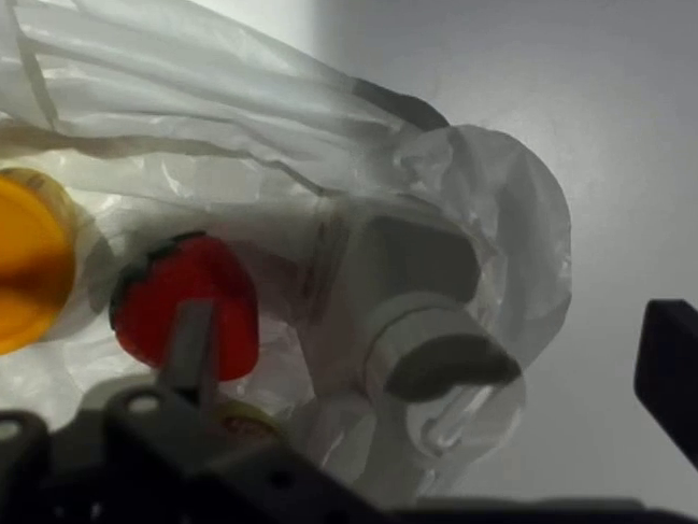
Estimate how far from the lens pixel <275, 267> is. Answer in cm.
roughly 26.7 cm
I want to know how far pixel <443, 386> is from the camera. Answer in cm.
roughly 16.7 cm
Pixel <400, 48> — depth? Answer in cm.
roughly 26.0 cm
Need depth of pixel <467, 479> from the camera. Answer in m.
roughly 0.313 m
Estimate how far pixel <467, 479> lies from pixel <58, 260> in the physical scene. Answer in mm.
roughly 182 mm
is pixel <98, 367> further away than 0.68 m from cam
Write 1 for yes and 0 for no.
0
